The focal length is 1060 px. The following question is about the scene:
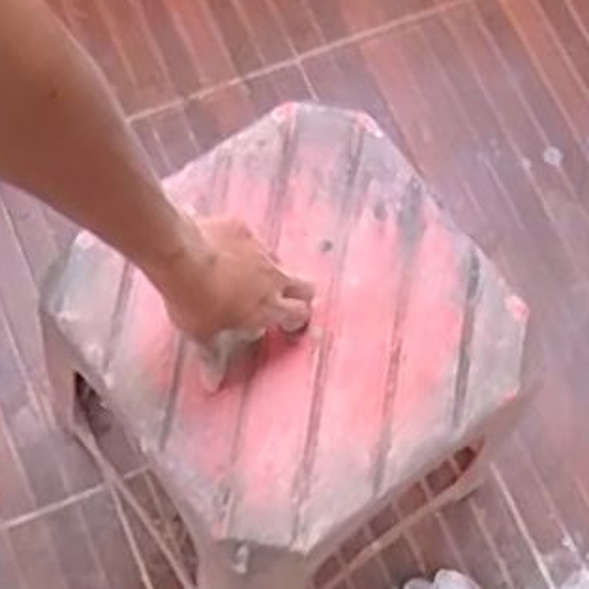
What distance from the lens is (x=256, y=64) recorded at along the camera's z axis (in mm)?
1317

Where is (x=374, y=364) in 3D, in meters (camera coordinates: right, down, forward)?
(0.056, 0.049, 0.744)

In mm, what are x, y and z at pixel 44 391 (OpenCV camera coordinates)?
(-279, 108, 1178)

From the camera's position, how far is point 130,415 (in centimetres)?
71.8

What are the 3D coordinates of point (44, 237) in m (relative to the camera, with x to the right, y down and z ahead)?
(-0.296, -0.067, 1.250)

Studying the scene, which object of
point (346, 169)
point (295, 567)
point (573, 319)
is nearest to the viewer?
point (295, 567)

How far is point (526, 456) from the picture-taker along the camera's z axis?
1.18m

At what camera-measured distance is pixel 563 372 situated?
1220 millimetres

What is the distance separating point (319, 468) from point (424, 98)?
0.72 meters

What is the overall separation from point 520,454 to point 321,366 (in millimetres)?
515

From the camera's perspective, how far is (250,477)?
708 millimetres

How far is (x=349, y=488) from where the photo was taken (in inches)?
27.88

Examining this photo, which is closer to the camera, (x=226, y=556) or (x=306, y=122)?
(x=226, y=556)

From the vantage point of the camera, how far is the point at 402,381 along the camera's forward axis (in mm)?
740

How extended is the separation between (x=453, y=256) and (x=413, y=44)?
0.64 meters

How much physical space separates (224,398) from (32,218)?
0.59 m

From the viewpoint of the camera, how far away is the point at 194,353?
0.73 metres

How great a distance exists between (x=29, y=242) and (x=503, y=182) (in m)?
0.57

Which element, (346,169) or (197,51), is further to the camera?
(197,51)

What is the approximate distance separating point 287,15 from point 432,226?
64.7cm

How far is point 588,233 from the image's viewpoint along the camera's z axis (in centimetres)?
127.0

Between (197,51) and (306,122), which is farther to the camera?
(197,51)

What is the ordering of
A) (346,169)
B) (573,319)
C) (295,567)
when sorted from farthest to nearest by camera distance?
(573,319)
(346,169)
(295,567)
